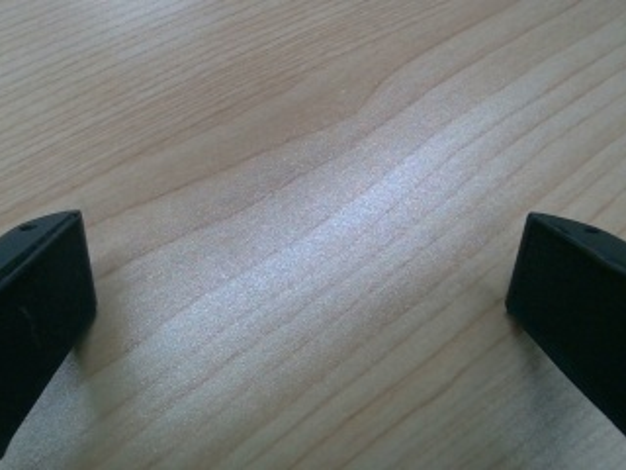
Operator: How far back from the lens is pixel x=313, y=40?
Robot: ~13.1 cm.
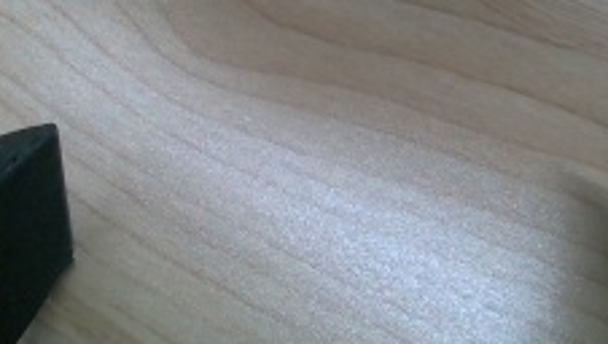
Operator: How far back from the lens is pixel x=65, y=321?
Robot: ~9.7 cm.
